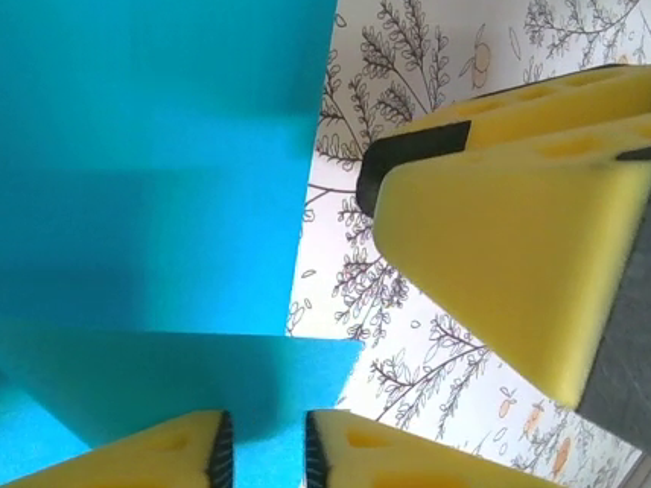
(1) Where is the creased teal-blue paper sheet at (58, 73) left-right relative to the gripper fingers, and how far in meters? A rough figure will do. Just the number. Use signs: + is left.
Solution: 0.03
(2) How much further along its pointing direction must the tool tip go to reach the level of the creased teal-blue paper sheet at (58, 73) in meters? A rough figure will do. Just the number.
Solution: 0.03
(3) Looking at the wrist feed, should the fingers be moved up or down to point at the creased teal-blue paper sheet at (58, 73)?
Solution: up
